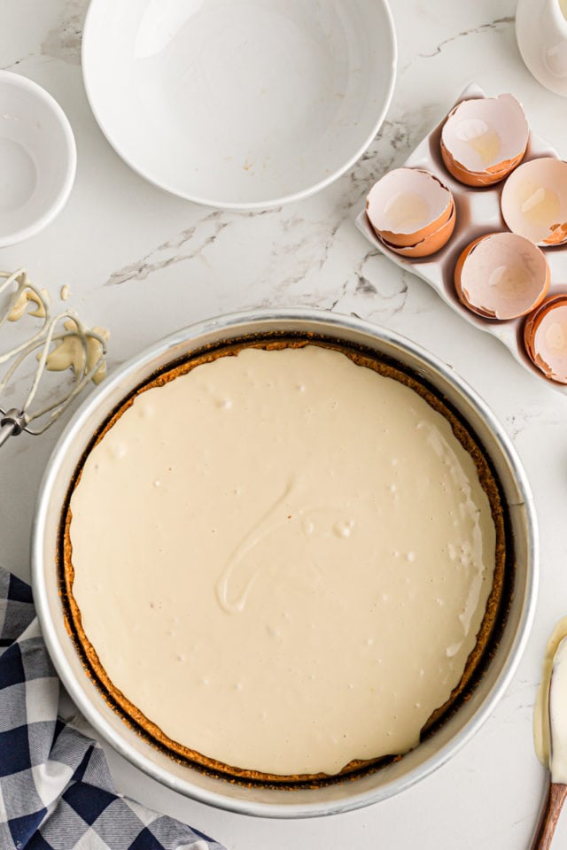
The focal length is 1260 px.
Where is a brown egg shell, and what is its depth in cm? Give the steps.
Pixel: (486, 310)
Endpoints: (454, 270), (540, 303)
Apparent size = sqrt((540 - 454)**2 + (303 - 270)**2) = 92 px
Physical size ~ 4.4 cm
Depth = focal length * physical size / apparent size = 1260 * 4.4 / 92 = 60.3 cm
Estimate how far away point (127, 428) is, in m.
0.589
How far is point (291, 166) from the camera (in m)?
0.623
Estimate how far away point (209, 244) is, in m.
0.619
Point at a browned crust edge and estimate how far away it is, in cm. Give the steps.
Pixel: (486, 624)
Endpoints: (100, 691), (483, 454)
Apparent size = sqrt((483 - 100)**2 + (691 - 454)**2) = 450 px
Physical size ~ 21.2 cm
Depth = focal length * physical size / apparent size = 1260 * 21.2 / 450 = 59.4 cm
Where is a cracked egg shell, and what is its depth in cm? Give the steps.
Pixel: (485, 139)
Endpoints: (454, 176), (516, 100)
Apparent size = sqrt((516 - 454)**2 + (176 - 100)**2) = 98 px
Physical size ~ 4.8 cm
Depth = focal length * physical size / apparent size = 1260 * 4.8 / 98 = 61.7 cm
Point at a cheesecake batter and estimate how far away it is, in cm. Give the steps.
Pixel: (283, 558)
Endpoints: (155, 388), (417, 742)
Apparent size = sqrt((417 - 155)**2 + (742 - 388)**2) = 440 px
Physical size ~ 20.8 cm
Depth = focal length * physical size / apparent size = 1260 * 20.8 / 440 = 59.6 cm
